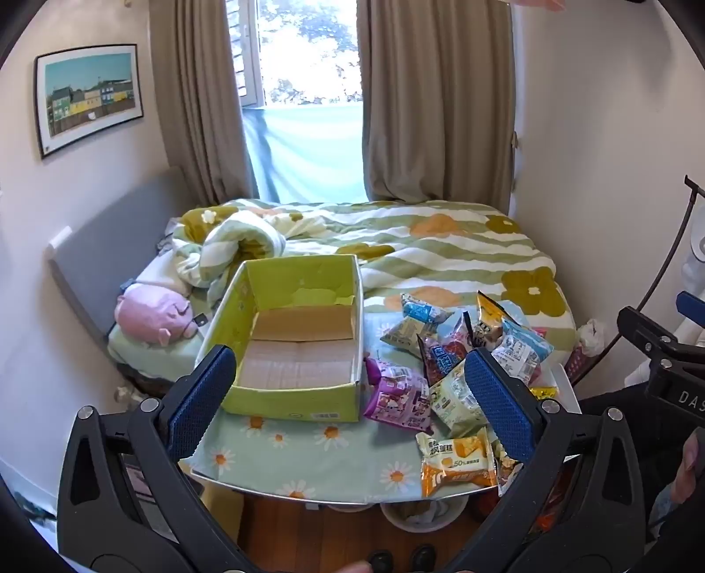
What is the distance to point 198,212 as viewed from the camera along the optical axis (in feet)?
3.487

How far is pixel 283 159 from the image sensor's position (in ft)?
4.948

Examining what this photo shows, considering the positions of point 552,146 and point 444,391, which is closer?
point 444,391

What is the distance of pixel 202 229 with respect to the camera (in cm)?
103.6

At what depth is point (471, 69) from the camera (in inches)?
41.91

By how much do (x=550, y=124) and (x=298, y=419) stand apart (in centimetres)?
153.9

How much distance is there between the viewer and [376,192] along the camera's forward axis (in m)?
1.473

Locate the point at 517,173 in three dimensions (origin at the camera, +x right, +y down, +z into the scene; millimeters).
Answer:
(1002, -603, 1326)

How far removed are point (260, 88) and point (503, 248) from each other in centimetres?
161.4

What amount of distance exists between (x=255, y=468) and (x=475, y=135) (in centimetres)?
169.6

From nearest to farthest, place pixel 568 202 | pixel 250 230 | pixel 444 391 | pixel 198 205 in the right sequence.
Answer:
pixel 444 391, pixel 250 230, pixel 568 202, pixel 198 205

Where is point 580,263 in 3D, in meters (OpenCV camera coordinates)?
(0.980, -0.040, 0.846)

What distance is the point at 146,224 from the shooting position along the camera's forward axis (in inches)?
40.95

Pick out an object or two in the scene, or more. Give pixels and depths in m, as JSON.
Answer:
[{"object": "orange cake packet", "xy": [458, 461], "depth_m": 0.273}, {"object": "empty lime-green cardboard box", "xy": [290, 399], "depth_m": 0.333}, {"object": "daisy-print cloth", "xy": [308, 454], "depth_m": 0.345}, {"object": "table", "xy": [345, 463], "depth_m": 0.329}, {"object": "pink plush pig", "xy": [154, 318], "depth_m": 0.728}, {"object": "green striped flower quilt", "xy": [419, 251], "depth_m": 1.006}]

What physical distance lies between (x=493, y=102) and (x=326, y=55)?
100.7 cm

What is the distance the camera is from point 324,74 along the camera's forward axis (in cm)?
127.7

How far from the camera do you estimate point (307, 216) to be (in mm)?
1211

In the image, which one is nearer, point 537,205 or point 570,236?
point 570,236
